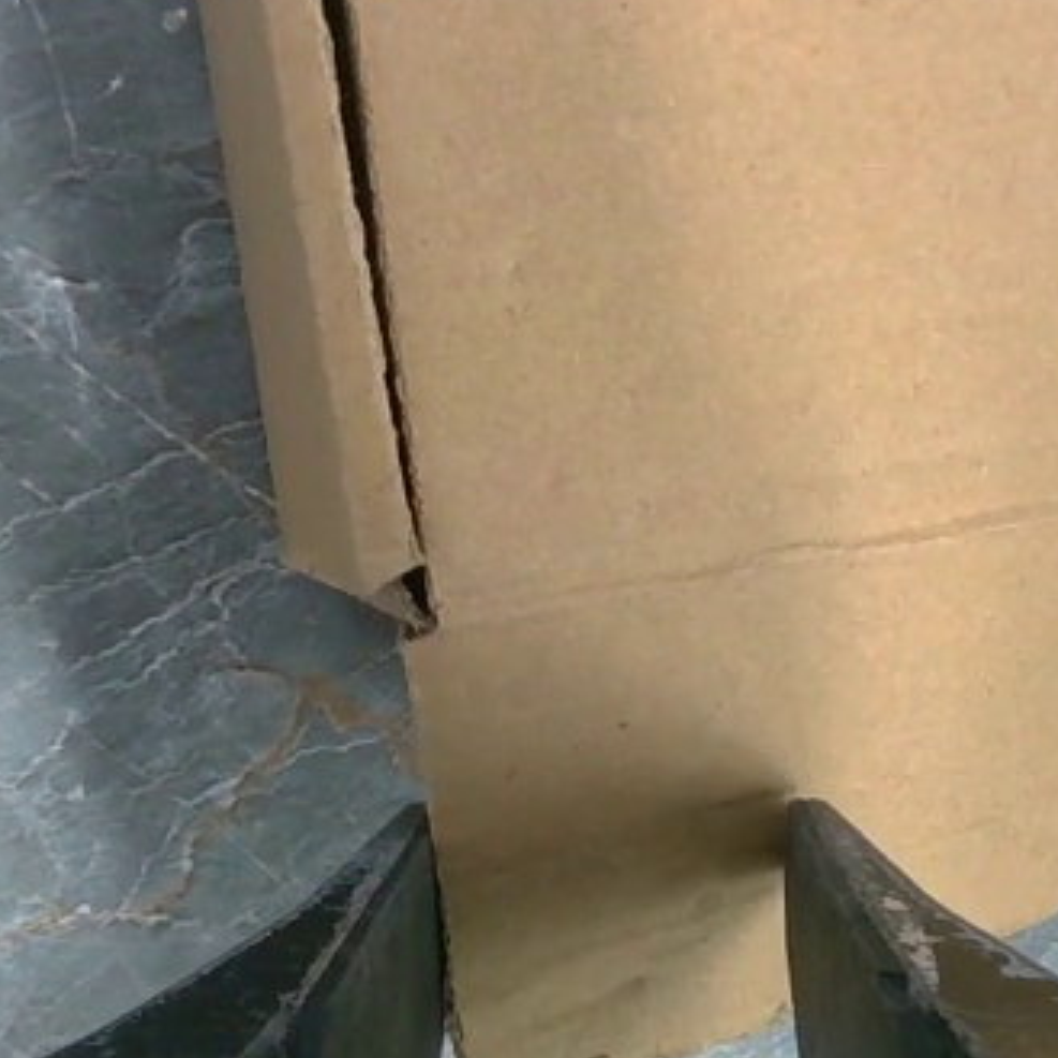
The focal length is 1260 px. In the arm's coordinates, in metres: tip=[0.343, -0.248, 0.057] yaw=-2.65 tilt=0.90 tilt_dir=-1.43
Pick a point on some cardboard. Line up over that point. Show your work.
Cardboard: pixel (1001, 381)
Going straight down, the gripper lands at: (604, 832)
Error right in the image ≈ 0.046 m
Error up in the image ≈ 0.054 m
Image right, in the arm's axes = (cos(yaw), sin(yaw)) = (cos(-2.65), sin(-2.65)) = (-0.882, -0.472)
Image up, in the arm's axes = (-sin(yaw), cos(yaw)) = (0.472, -0.882)
Move = error right × image right + error up × image up = 0.046 × (-0.882, -0.472) + 0.054 × (0.472, -0.882) = (-0.015, -0.069) m
Target = tip + move = (0.343, -0.248) + (-0.015, -0.069) = (0.328, -0.317) m
Length of the move = √((-0.015)² + (-0.069)²) = 0.071 m
Lined up before the move (within 0.02 m)? 0.071 ≥ 0.02, so no
